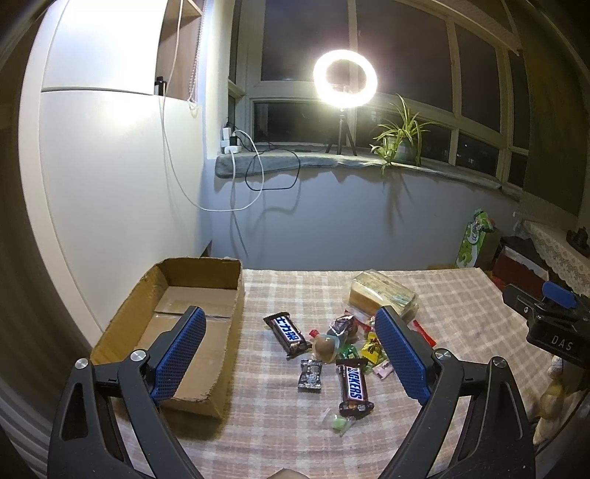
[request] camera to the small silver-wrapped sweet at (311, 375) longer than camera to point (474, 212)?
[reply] No.
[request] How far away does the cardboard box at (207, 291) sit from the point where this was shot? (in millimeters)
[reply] 389 mm.
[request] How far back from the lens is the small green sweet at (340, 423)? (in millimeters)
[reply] 182 mm.
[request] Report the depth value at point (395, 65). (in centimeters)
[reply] 111.0 cm.
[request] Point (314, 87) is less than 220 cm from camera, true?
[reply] Yes.
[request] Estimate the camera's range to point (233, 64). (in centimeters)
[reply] 104.0 cm.
